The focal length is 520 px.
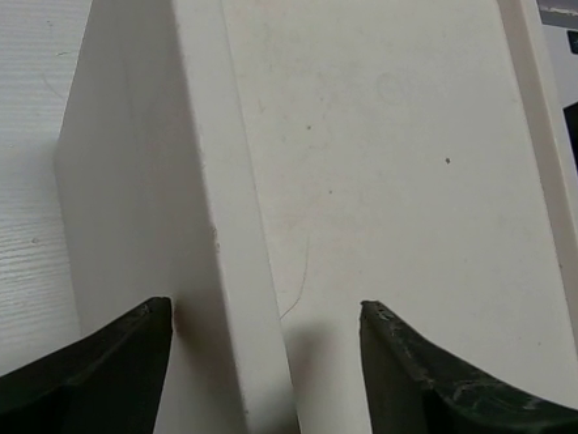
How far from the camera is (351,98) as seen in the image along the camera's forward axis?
19.2cm

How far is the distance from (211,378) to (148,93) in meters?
0.085

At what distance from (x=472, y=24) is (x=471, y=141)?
0.057 metres

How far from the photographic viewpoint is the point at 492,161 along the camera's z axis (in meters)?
0.227

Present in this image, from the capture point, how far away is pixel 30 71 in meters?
0.376

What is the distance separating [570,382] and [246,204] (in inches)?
7.24

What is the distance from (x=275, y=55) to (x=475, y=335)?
0.430ft

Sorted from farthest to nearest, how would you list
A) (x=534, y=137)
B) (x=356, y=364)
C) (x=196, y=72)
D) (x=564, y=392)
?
(x=534, y=137), (x=564, y=392), (x=356, y=364), (x=196, y=72)

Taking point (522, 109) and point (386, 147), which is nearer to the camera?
point (386, 147)

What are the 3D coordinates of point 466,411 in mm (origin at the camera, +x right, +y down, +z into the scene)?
(24, 26, 68)

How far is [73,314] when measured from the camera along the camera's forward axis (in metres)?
0.354

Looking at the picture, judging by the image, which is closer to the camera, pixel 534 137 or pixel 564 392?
pixel 564 392

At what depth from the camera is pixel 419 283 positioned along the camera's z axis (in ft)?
0.624

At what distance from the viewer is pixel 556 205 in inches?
9.40

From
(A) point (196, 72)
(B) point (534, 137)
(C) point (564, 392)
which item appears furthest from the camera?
(B) point (534, 137)

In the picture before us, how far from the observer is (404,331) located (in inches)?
4.48

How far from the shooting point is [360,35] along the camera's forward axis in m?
0.203

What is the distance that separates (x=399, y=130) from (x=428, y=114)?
19 mm

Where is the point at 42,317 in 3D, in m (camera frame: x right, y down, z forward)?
(-0.169, 0.069, 0.345)

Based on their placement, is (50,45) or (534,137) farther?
(50,45)

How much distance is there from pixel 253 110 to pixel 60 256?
0.247 meters

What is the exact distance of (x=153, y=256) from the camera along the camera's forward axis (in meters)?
0.165

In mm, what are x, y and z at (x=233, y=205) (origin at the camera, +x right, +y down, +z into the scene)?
(-14, -3, 126)
